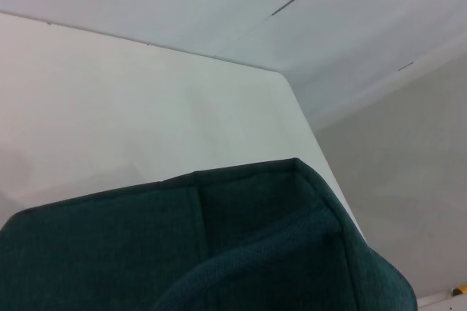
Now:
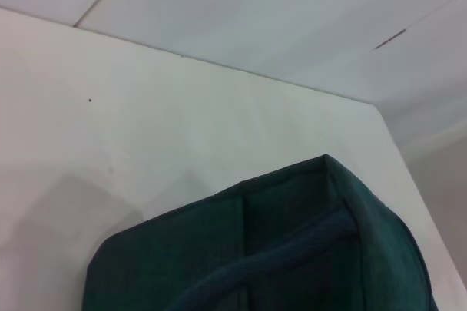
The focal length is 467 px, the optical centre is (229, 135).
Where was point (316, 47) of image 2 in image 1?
[208, 14]
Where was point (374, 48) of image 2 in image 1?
[271, 15]
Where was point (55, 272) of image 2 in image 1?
out of view
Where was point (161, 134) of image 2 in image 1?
[20, 114]
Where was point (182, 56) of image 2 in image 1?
[51, 23]
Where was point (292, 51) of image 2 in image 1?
[182, 18]
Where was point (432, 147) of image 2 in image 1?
[346, 113]
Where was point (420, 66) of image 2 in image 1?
[322, 33]
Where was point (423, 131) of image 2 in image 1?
[335, 98]
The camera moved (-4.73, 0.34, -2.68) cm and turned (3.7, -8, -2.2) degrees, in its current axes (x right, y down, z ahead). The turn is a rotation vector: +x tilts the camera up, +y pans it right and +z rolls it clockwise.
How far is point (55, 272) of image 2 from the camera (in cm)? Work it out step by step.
Match in image 1: out of view, so can't triangulate
Depth ≈ 27.8 cm
